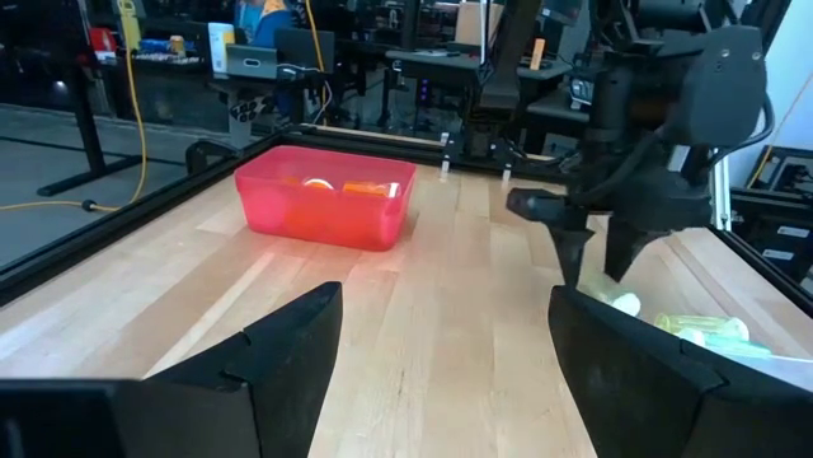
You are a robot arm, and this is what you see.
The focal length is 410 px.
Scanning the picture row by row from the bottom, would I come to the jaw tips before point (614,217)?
yep
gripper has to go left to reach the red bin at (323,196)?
yep
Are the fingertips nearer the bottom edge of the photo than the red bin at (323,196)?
yep
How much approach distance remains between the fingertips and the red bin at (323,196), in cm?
30.6 cm
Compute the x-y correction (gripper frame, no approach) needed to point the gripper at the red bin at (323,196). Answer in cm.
left: 9.9 cm, down: 5.2 cm
